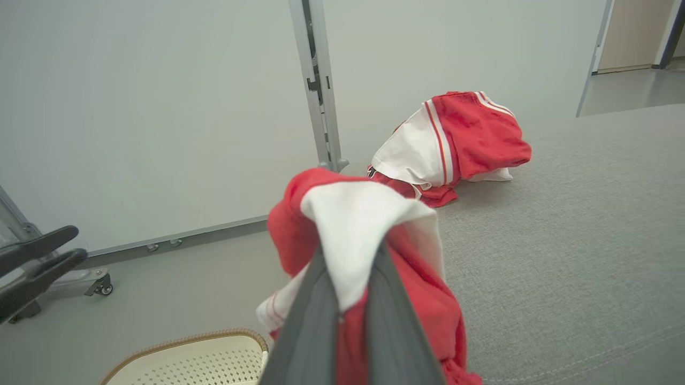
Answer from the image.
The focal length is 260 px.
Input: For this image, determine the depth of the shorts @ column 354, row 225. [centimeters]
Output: 8.6 cm
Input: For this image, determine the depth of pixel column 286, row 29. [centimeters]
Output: 69.7 cm
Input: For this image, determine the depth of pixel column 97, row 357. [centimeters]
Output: 62.3 cm
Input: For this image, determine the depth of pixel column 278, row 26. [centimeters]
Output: 69.1 cm
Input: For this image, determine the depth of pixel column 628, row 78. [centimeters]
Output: 230.6 cm
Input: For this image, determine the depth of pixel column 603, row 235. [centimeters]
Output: 28.8 cm
